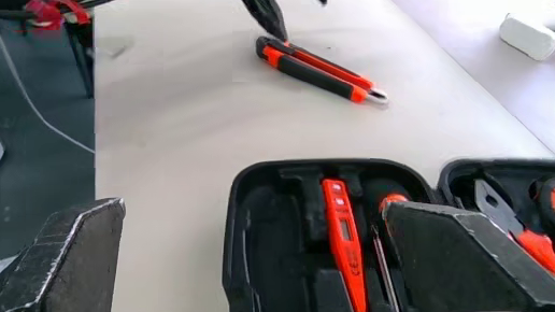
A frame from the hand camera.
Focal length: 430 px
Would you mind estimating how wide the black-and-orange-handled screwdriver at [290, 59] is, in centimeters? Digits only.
2.8
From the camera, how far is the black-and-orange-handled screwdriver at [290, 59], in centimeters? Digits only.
40.6
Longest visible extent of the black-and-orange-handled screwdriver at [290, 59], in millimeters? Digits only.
137
